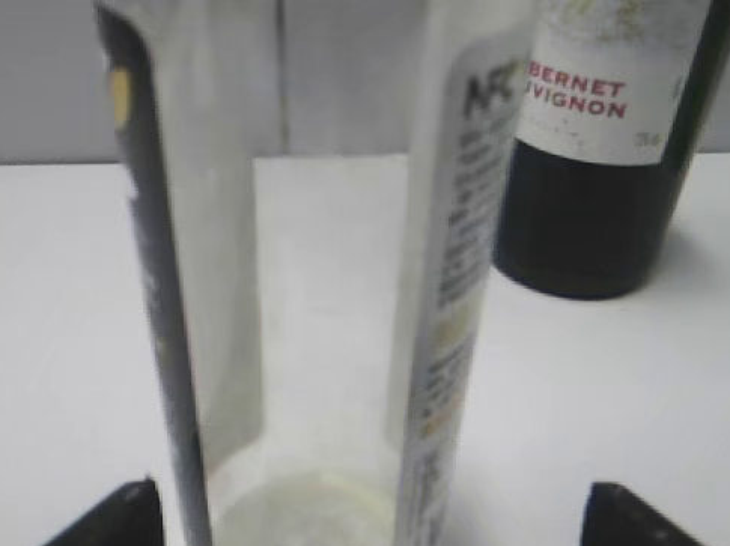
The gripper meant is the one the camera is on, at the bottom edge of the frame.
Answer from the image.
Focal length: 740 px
With 0.07 m more along my pointing direction, would I still be short of the bottle at (x=623, y=71)? Reply YES or NO.
YES.
Relative to the gripper's current aim, how far over and up or down is the bottle at (x=623, y=71)? Answer in a sentence.
The offset is 0.066 m to the right and 0.070 m up.
